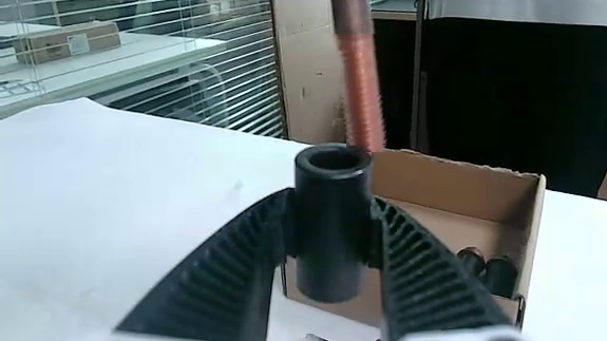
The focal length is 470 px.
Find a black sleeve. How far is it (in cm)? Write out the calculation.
Location: (335, 246)
Edges: (332, 144), (332, 302)
Apparent span = 302 − 144 = 158 px
True span ≈ 4.6 cm
Depth = focal length × true span ÷ apparent span = 470 × 4.6 ÷ 158 = 13.7 cm
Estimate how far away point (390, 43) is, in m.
1.703
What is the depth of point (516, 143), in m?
0.882
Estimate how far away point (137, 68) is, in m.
0.897
